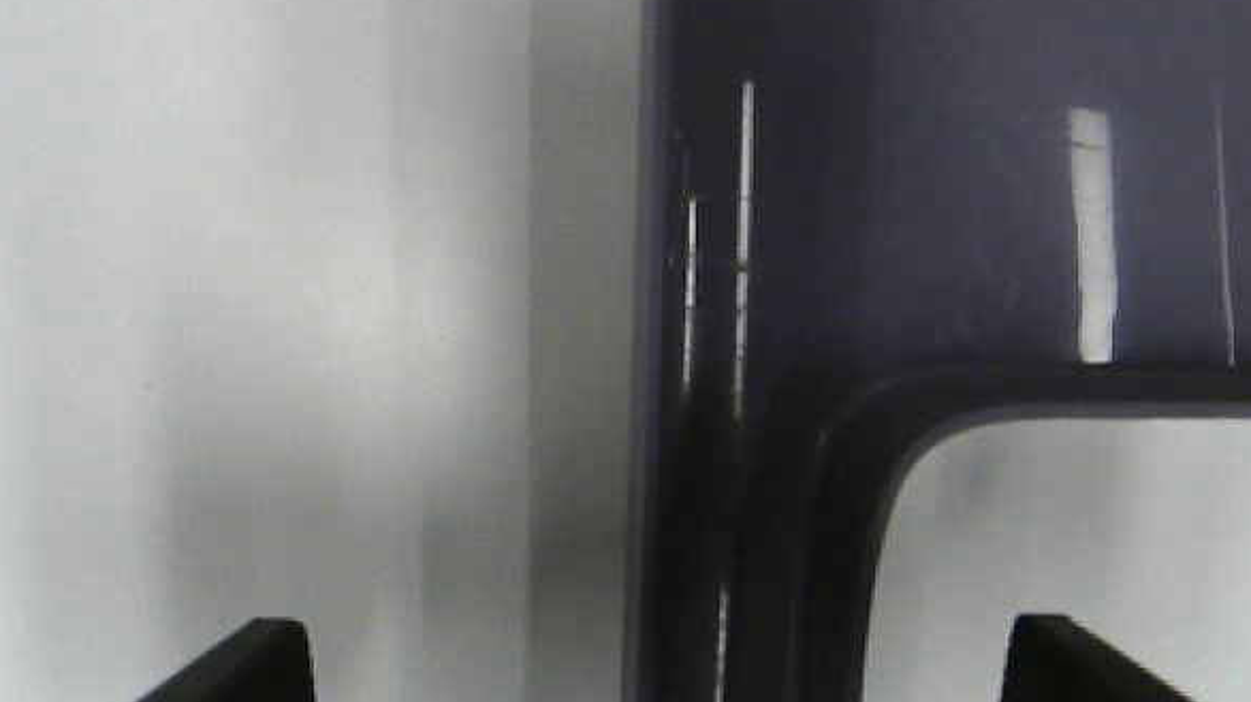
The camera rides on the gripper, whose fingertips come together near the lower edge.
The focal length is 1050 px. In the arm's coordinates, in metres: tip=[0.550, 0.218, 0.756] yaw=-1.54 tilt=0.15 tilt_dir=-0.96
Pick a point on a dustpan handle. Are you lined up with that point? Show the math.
Dustpan handle: pixel (726, 658)
Going straight down, the gripper lands at: (623, 560)
Offset right in the picture: about 0.016 m
Offset up in the picture: about -0.015 m
Picture right, in the arm's axes = (cos(yaw), sin(yaw)) = (cos(-1.54), sin(-1.54)) = (0.031, -1.000)
Picture up, in the arm's axes = (-sin(yaw), cos(yaw)) = (1.000, 0.031)
Move = offset right * picture right + offset up * picture up = 0.016 * (0.031, -1.000) + (-0.015) * (1.000, 0.031) = (-0.015, -0.016) m
Target = tip + move = (0.550, 0.218) + (-0.015, -0.016) = (0.535, 0.202) m
Distance to move = sqrt((-0.015)^2 + (-0.016)^2) = 0.022 m
Lined up (within 0.02 m)? 0.022 >= 0.02, so no
